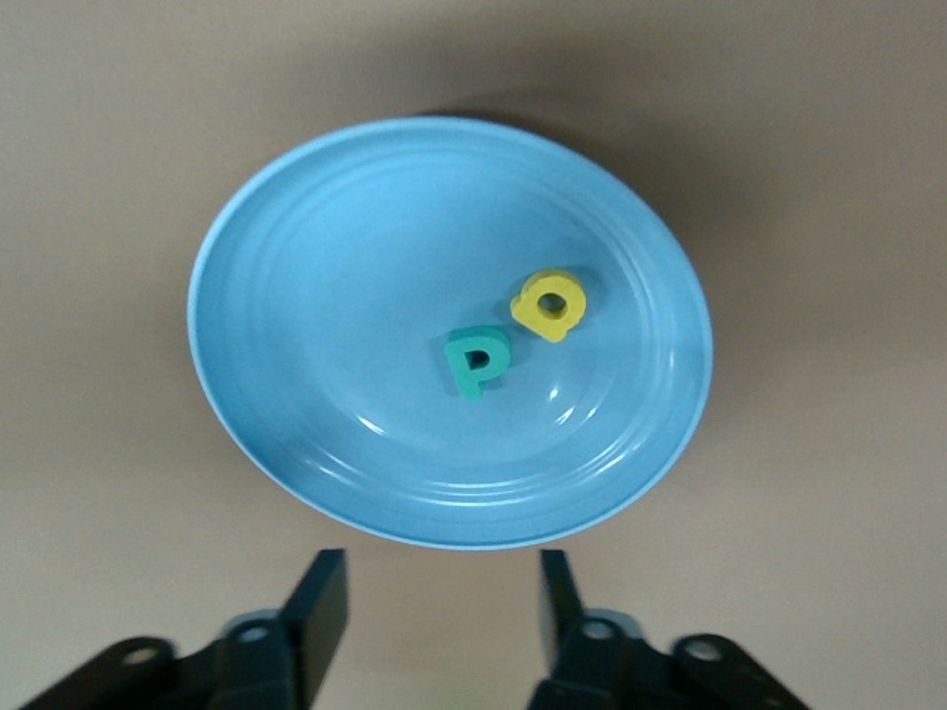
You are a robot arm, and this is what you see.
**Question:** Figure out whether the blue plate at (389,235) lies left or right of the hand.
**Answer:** left

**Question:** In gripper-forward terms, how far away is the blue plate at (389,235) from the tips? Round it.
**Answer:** 5cm or so.

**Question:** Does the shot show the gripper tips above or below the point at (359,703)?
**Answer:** In the shot, the gripper tips are above the point at (359,703).

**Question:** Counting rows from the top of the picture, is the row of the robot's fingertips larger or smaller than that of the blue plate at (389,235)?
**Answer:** The row number is larger for the robot's fingertips.

